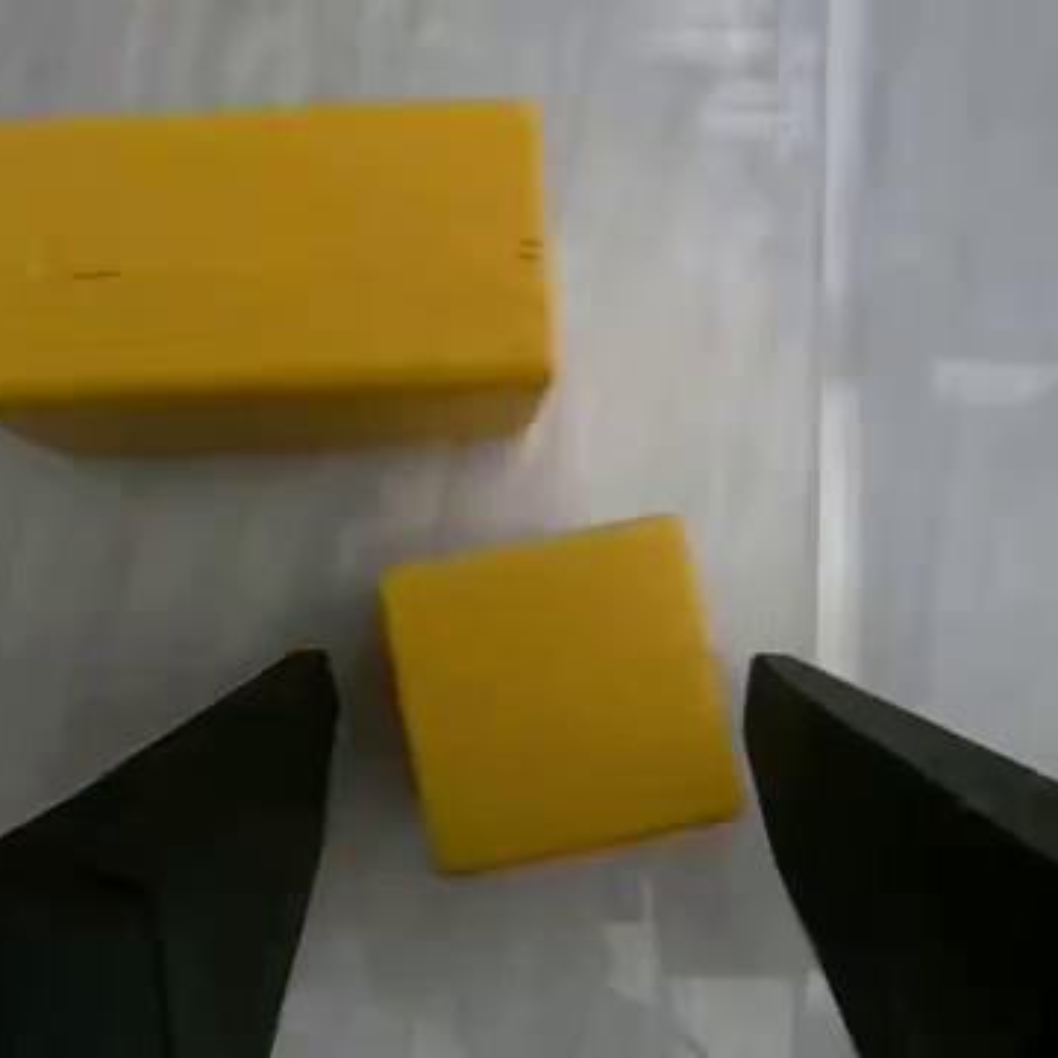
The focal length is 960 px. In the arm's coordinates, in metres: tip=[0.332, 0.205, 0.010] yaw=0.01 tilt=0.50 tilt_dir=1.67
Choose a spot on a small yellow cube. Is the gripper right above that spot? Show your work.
Small yellow cube: pixel (556, 689)
Where the gripper would land: (537, 690)
Gap right in the picture ≈ 0.001 m
Gap up in the picture ≈ 0.001 m
Picture right, in the arm's axes = (cos(yaw), sin(yaw)) = (cos(0.01), sin(0.01)) = (1.000, 0.010)
Picture up, in the arm's axes = (-sin(yaw), cos(yaw)) = (-0.010, 1.000)
Move = gap right × picture right + gap up × picture up = 0.001 × (1.000, 0.010) + 0.001 × (-0.010, 1.000) = (0.001, 0.001) m
Target = tip + move = (0.332, 0.205) + (0.001, 0.001) = (0.333, 0.206) m
Distance to move = √(0.001² + 0.001²) = 0.001 m
Lined up (within 0.02 m)? 0.001 < 0.02, so yes
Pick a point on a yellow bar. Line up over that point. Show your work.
Yellow bar: pixel (245, 254)
Where the gripper would land: (537, 690)
Gap right in the picture ≈ -0.028 m
Gap up in the picture ≈ 0.040 m
Picture right, in the arm's axes = (cos(yaw), sin(yaw)) = (cos(0.01), sin(0.01)) = (1.000, 0.010)
Picture up, in the arm's axes = (-sin(yaw), cos(yaw)) = (-0.010, 1.000)
Move = gap right × picture right + gap up × picture up = -0.028 × (1.000, 0.010) + 0.040 × (-0.010, 1.000) = (-0.028, 0.040) m
Target = tip + move = (0.332, 0.205) + (-0.028, 0.040) = (0.304, 0.245) m
Distance to move = √((-0.028)² + 0.040²) = 0.049 m
Already lined up (within 0.02 m)? 0.049 ≥ 0.02, so no
